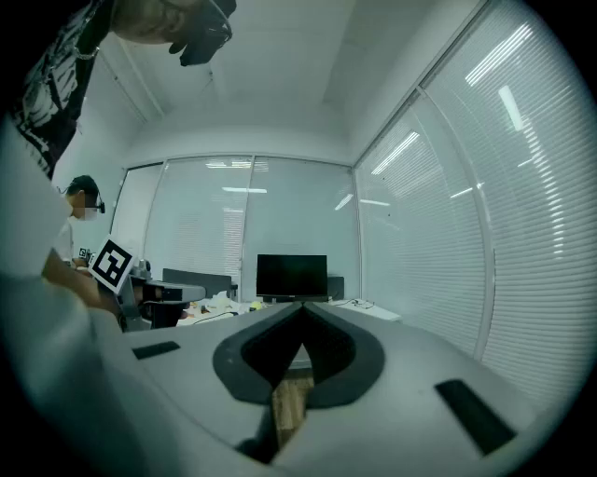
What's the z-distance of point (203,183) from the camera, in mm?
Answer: Point (203,183) sits about 1522 mm away.
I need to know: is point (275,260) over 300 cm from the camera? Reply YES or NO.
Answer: NO
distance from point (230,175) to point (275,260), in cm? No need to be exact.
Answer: That's roughly 119 cm.
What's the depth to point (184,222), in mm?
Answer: I'd say 1434 mm.
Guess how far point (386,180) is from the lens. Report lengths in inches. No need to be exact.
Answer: I'd say 42 in.
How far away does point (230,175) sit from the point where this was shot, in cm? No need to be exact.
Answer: Somewhere near 155 cm.
